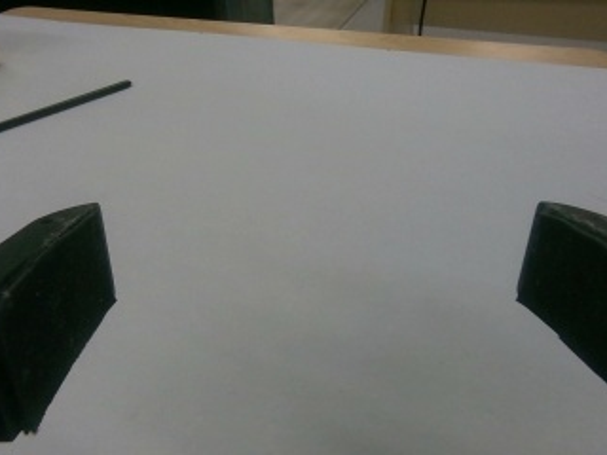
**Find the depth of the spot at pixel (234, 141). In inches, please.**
11.0 in or so.

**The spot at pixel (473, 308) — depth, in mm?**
Maybe 176 mm.

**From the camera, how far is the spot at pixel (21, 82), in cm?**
Estimated at 36.5 cm.

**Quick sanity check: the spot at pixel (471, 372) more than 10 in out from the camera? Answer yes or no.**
No

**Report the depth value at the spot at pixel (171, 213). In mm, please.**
Maybe 228 mm.

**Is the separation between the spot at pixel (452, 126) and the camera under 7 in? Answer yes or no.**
No

